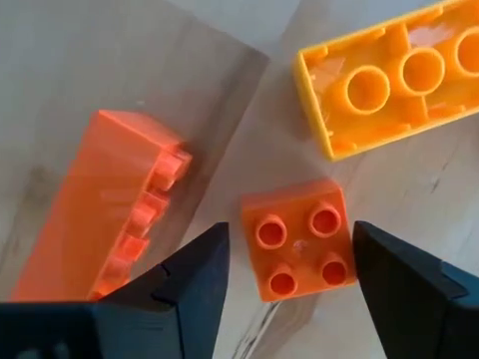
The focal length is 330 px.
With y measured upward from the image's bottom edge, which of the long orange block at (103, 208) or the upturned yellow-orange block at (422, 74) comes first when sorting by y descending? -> the upturned yellow-orange block
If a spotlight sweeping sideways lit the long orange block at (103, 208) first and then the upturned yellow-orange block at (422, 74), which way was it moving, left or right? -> right
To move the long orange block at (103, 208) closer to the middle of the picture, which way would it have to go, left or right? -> right
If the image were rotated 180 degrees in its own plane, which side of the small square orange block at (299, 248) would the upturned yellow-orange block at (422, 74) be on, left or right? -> left
